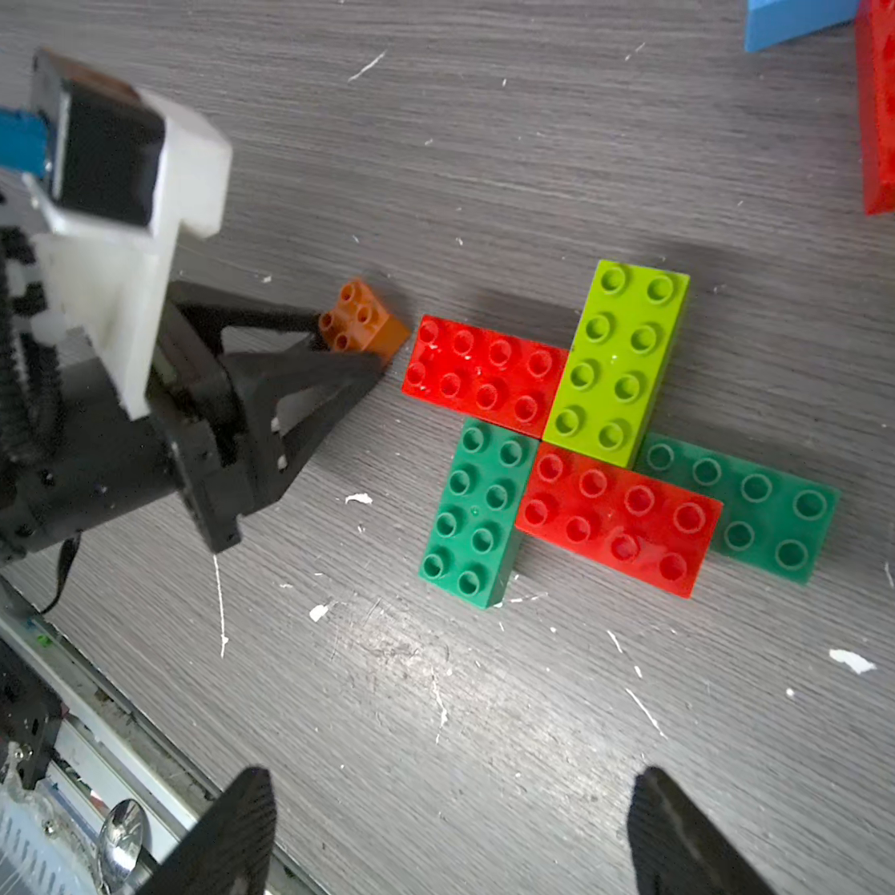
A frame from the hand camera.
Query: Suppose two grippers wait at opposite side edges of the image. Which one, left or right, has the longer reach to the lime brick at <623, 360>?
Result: left
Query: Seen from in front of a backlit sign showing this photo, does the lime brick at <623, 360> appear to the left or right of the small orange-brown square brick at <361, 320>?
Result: right
